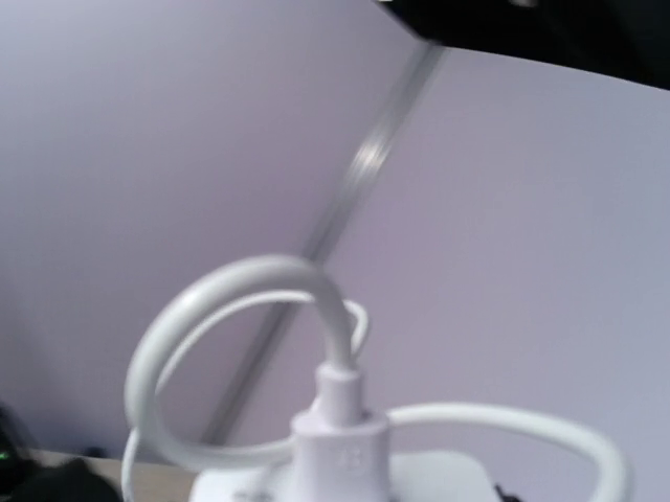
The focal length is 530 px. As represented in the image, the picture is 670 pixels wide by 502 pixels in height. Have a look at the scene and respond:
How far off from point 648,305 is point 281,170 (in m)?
0.619

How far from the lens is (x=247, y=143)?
0.872m

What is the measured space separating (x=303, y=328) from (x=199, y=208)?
11.34 inches

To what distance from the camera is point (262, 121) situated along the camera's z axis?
870mm

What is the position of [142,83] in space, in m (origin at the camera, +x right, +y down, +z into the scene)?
(-0.274, -0.247, 0.741)

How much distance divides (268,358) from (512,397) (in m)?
0.514

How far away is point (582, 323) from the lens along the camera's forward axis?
1.986 ft

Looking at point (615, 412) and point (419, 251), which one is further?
point (419, 251)

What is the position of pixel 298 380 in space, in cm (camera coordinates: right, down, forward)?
(-5.5, 22.9, 93.1)

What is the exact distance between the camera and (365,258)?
36.05 inches

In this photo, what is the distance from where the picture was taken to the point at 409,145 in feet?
3.049

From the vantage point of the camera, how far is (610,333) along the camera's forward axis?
575 mm

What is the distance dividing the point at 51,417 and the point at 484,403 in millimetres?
729

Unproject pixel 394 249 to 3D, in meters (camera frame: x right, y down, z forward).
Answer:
(0.106, -0.003, 0.875)

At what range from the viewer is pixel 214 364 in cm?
101.9

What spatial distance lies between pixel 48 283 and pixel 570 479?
0.775 m

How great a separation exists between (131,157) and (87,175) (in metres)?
0.071

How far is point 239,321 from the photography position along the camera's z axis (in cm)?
101.2

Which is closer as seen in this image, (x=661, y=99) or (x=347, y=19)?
(x=661, y=99)

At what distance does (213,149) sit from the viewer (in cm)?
84.2
